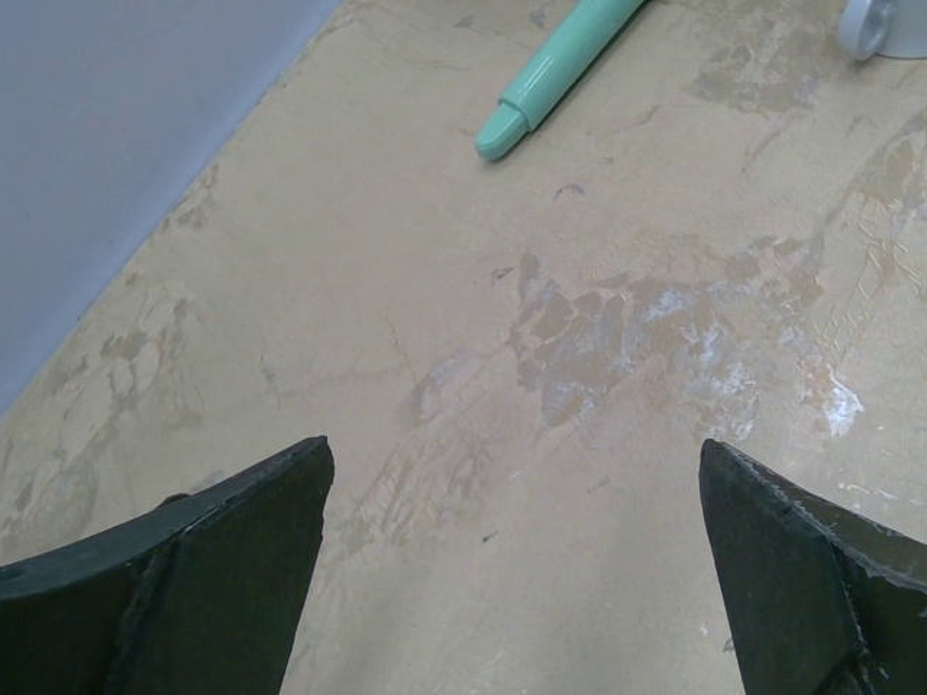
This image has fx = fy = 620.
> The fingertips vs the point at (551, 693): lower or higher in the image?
The fingertips are higher in the image.
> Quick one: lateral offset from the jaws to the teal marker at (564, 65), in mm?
Maybe 20 mm right.
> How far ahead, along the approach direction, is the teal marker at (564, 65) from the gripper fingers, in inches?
Something like 13.4 in.
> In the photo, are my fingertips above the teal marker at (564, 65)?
No.
